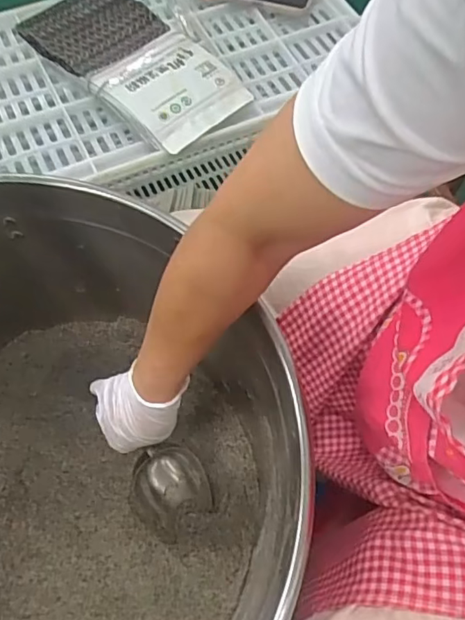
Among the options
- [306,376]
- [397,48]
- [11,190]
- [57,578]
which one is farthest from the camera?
[57,578]

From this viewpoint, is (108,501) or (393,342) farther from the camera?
(108,501)

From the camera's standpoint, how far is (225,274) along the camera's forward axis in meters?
0.375

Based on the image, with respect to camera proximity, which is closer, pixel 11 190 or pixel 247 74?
pixel 11 190

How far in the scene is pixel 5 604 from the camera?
25.68 inches

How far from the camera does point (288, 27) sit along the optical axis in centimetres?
74.0

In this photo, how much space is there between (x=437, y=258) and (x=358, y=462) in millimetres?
283

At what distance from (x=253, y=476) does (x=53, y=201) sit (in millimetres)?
381

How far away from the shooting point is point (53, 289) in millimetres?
676

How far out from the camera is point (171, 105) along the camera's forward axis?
64.4cm

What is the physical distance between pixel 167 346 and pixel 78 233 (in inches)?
8.08

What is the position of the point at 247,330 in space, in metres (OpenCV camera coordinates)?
(0.015, 0.020, 0.527)

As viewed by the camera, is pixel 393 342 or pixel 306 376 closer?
pixel 393 342

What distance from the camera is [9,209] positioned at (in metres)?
0.534

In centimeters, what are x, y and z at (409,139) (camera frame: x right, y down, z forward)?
(7.8, -7.5, 23.9)

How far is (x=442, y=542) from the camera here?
40.9cm

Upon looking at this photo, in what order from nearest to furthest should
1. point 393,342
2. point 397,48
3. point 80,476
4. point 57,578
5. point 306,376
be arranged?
point 397,48
point 393,342
point 306,376
point 57,578
point 80,476

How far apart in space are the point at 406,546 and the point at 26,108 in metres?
0.621

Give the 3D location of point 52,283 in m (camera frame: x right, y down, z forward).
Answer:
(-0.218, -0.032, 0.662)

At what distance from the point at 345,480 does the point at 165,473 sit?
25.7cm

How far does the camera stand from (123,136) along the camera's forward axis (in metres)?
0.654

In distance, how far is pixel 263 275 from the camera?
1.281 feet

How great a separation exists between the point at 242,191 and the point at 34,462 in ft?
1.879
